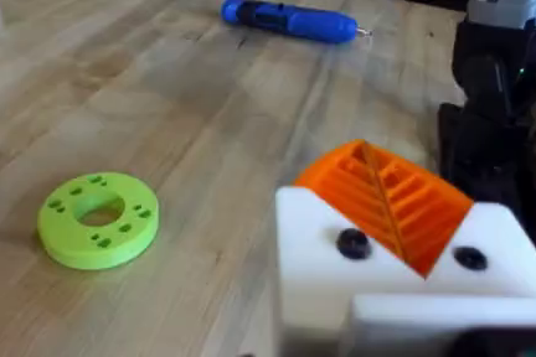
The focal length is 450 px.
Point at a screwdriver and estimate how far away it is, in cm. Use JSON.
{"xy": [323, 26], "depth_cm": 66.5}
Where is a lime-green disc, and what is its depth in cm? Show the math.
Pixel: (88, 247)
Endpoints: (37, 226), (158, 215)
Span in pixels = √((158 − 37)² + (226 − 215)²) = 121 px
Actual span ≈ 8.7 cm
Distance from the camera = focal length × actual span ÷ span in pixels = 450 × 8.7 ÷ 121 = 32.4 cm
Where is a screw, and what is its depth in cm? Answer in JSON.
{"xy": [352, 244], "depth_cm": 11.0}
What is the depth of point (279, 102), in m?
0.539
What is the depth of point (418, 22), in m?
0.798
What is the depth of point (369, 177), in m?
0.141
